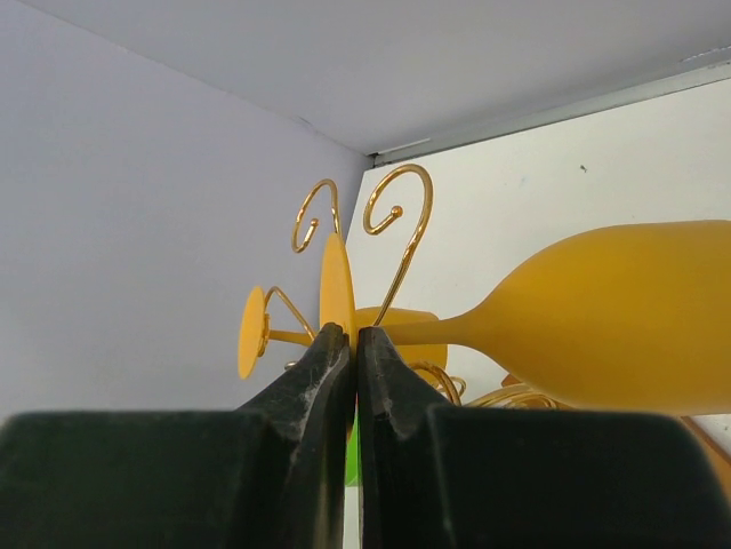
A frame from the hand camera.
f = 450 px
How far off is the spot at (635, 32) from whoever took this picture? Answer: 44.9 cm.
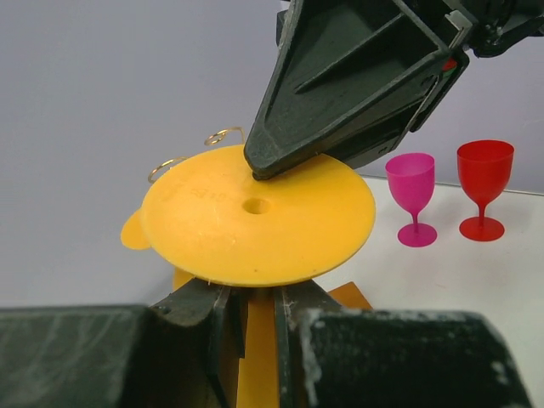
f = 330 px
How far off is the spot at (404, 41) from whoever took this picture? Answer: 12.2 cm.
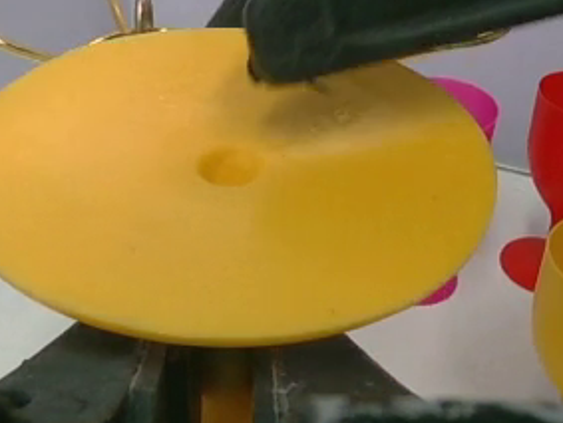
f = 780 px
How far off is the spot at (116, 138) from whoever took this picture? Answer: 11.1 cm.
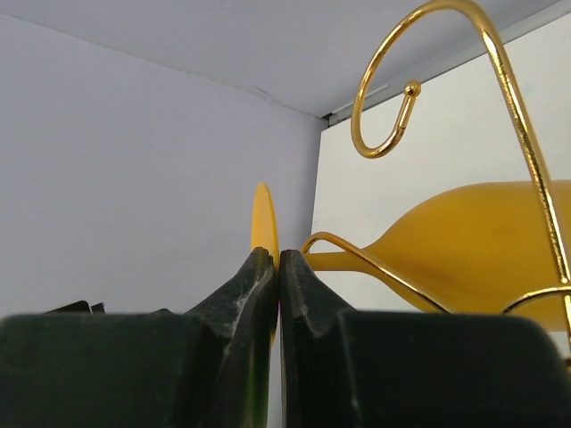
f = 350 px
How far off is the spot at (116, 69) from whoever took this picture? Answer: 61.8 cm.
